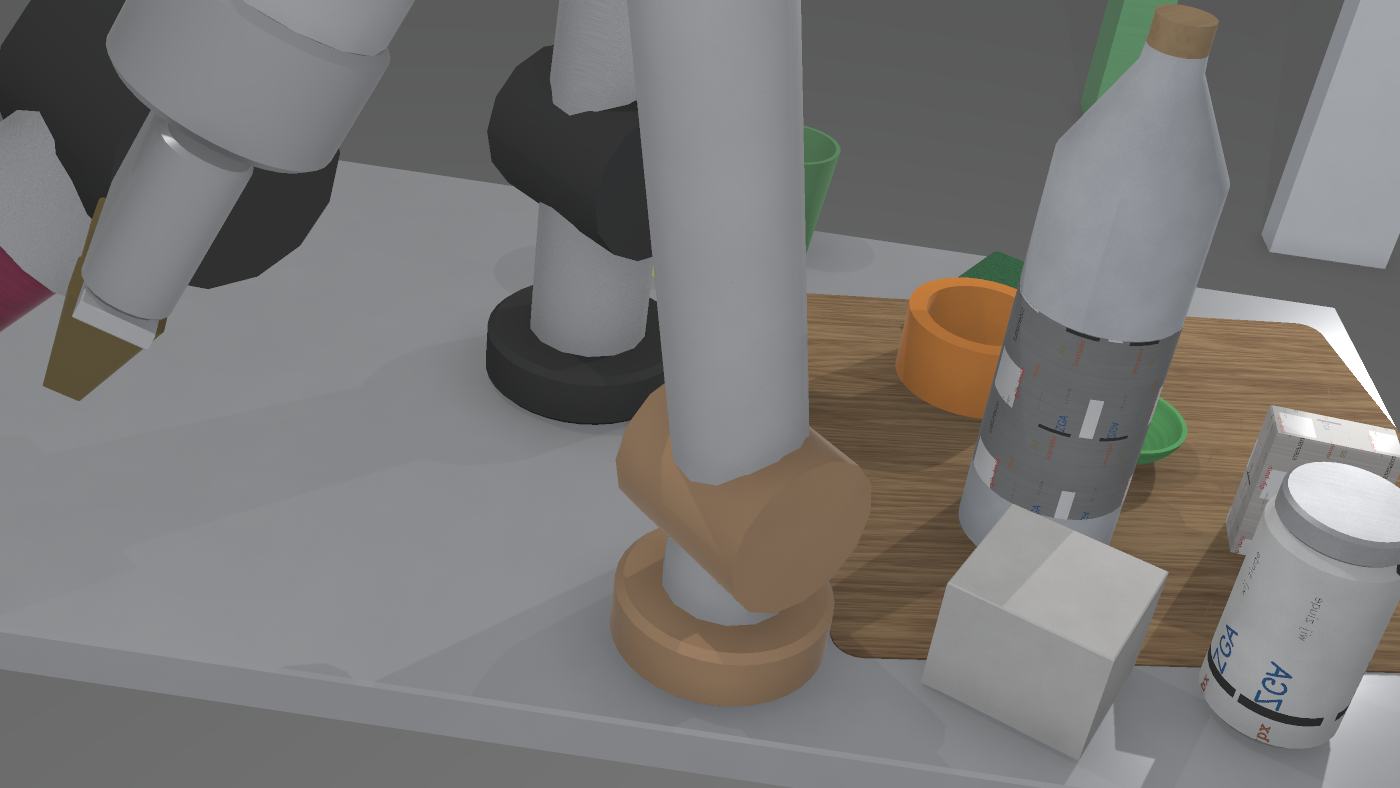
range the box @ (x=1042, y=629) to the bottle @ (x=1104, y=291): 173mm
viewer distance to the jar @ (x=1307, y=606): 740mm
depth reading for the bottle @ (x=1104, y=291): 788mm
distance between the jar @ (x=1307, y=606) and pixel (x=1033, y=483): 164mm
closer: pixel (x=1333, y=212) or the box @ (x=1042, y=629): The box @ (x=1042, y=629)
